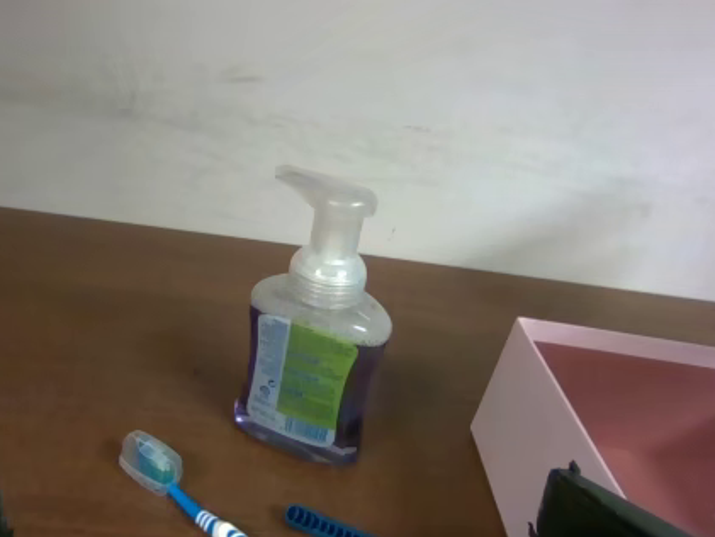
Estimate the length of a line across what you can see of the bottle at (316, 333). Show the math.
Real span ≈ 16.2 cm
Edges: (292, 450), (348, 184)
Span in pixels = √((348 - 292)² + (450 - 184)²) = 272 px
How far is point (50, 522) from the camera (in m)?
0.278
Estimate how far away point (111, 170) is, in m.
0.595
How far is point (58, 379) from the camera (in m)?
0.376
